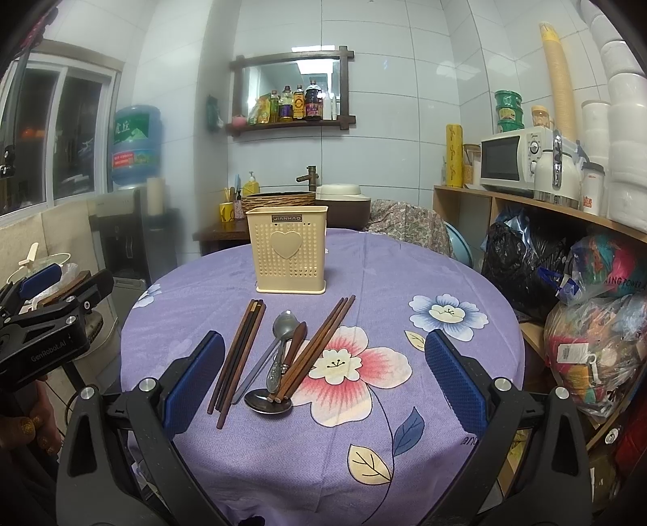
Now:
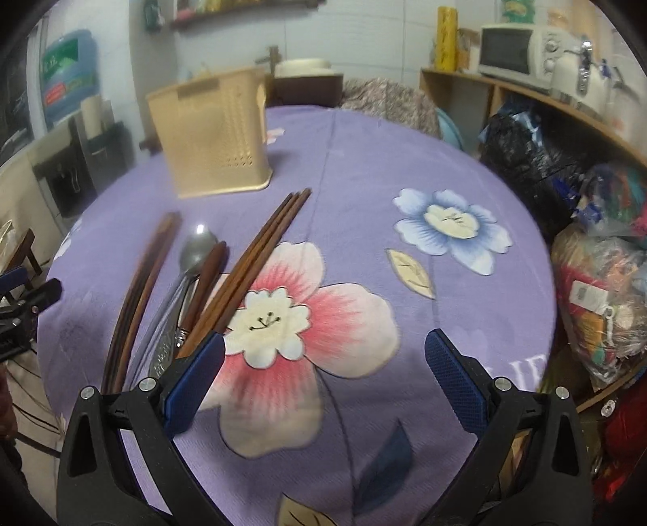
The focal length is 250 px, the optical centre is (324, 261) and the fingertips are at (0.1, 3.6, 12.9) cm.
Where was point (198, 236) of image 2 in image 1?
[286, 317]
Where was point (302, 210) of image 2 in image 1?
[351, 308]
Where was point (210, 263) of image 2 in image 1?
[299, 333]
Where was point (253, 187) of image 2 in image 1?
[315, 291]
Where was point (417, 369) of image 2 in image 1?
[423, 385]
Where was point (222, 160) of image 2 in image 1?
[296, 270]
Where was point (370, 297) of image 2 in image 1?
[395, 354]
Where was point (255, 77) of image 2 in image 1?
[325, 215]
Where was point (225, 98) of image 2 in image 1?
[304, 228]
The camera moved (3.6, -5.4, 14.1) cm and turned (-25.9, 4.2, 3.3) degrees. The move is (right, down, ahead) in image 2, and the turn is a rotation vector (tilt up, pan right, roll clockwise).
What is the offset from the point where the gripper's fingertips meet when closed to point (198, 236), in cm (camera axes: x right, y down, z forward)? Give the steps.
Same point in image 1: (286, 317)
Lens distortion: too large to triangulate
Depth by eye ≈ 21.3 cm
Right of the camera ≈ -11.9 cm
Down from the camera ≈ -2.3 cm
From the fingertips = (right, down, depth) - fingertips = (-11.9, -2.3, 21.3) - (0.1, 3.6, 12.9) = (-12.0, -5.9, 8.4) cm
Between the fingers? no
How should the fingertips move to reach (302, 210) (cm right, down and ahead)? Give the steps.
Same point in image 1: (351, 308)
Lens distortion: small
Without the rotation = (351, 308) rotated by (25.9, -4.2, -3.3) degrees = (332, 192)
Shift in x = 332 - 302 = 30 px
Pixels from centre = 332 - 324 = 8 px
Depth = (focal length · move right - pixels from centre · move ahead) / shift = (250 · 3.6 - 8 · 14.1) / 30 = (900 - 112.8) / 30 = 787.2 / 30 = 26.2 cm
Right of the camera = (x - centre x) · depth / focal length = (302 - 324) · 26.2 / 250 = -2.3 cm
Down from the camera = (y - centre y) · depth / focal length = (210 - 261) · 26.2 / 250 = -5.3 cm
From the fingertips = (right, down, depth) - fingertips = (-2.3, -5.3, 26.2) - (0.1, 3.6, 12.9) = (-2.4, -8.9, 13.3) cm
Between the fingers? no
